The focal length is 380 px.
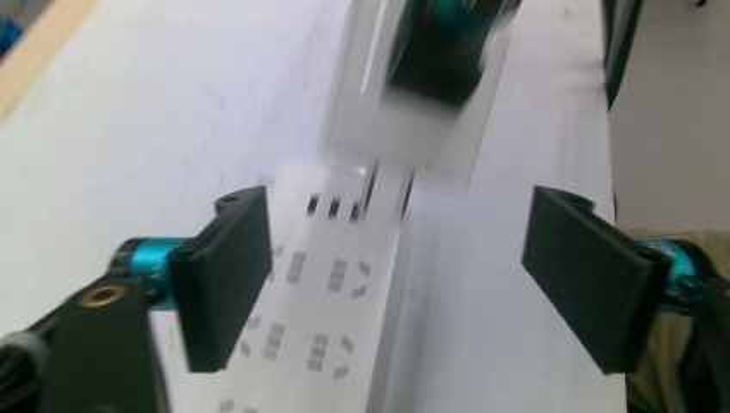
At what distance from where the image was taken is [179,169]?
0.952 ft

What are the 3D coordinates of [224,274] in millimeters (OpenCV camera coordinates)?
(-30, 15, 81)

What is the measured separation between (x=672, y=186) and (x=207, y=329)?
1.21 meters

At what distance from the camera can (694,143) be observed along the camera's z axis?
100.4 cm

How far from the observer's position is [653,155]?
1002mm

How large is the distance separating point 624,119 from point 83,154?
4.097ft

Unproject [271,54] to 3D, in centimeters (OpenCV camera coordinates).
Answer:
(-8.5, -13.8, 33.7)

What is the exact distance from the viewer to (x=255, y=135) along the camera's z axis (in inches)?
11.72

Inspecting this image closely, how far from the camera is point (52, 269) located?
0.26 m

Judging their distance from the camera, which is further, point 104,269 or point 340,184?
point 104,269

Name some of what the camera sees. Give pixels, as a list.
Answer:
- blurred charger (402, 136)

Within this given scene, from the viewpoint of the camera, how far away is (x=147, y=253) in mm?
80

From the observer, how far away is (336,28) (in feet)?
1.13

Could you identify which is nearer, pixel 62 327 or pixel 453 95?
pixel 62 327

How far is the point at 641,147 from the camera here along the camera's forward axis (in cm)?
101.6

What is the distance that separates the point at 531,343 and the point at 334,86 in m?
0.24

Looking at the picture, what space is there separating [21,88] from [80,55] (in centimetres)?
5.9

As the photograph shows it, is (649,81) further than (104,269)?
Yes
